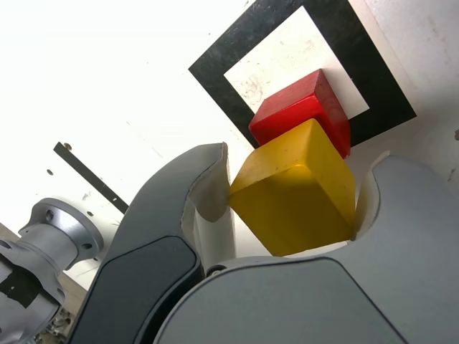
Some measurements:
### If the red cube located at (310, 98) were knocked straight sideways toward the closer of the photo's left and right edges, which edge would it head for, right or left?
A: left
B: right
B

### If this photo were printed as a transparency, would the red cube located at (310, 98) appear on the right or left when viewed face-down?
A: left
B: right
A

